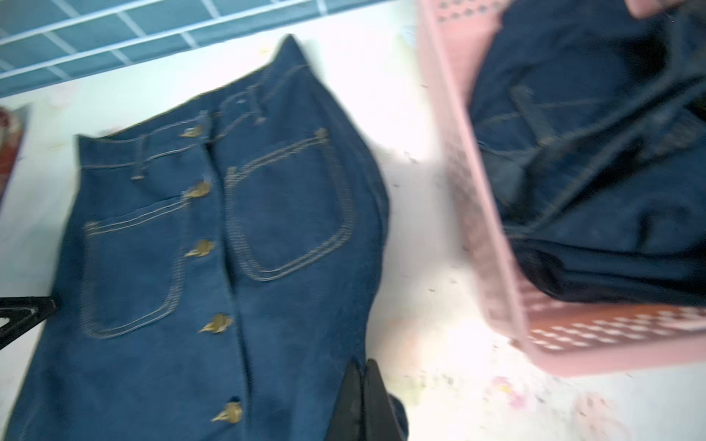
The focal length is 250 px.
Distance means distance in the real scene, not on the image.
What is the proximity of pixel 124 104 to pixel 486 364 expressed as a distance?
558 mm

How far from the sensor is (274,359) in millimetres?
228

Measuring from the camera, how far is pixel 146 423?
233 millimetres

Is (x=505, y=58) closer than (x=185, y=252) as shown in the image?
Yes

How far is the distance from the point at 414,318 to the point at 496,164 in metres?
0.147

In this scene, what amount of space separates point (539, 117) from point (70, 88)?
0.648 metres

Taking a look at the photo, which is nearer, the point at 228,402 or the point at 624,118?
the point at 624,118

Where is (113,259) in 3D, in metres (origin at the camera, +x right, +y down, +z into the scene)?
(-0.279, 0.031, 0.283)

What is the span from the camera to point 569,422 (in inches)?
7.57

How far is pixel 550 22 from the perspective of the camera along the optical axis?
0.788 ft

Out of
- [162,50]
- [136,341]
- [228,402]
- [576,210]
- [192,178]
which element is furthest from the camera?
[162,50]

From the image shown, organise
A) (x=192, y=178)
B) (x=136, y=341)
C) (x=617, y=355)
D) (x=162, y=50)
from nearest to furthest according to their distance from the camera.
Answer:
(x=617, y=355) → (x=136, y=341) → (x=192, y=178) → (x=162, y=50)

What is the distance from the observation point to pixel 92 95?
38.3cm

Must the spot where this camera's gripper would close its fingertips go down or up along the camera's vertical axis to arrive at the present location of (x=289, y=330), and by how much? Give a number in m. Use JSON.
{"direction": "down", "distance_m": 0.038}

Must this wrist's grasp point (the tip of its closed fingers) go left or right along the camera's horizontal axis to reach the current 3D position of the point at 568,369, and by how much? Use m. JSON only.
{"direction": "right", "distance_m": 0.114}

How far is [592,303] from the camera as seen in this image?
0.201 metres

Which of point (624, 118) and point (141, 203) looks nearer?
point (624, 118)

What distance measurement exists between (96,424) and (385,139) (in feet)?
1.308

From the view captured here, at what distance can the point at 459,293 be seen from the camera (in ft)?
0.751

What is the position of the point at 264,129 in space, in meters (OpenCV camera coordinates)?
(-0.113, -0.113, 0.298)

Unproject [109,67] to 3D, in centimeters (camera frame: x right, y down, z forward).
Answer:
(-42.7, -26.0, 42.6)

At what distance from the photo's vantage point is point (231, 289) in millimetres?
253

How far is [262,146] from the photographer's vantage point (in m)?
0.292

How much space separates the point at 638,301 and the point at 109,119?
2.078 ft

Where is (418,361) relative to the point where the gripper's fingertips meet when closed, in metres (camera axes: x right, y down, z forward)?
(0.054, 0.058, 0.125)

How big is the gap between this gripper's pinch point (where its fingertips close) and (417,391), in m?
0.152

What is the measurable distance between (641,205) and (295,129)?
0.309 m
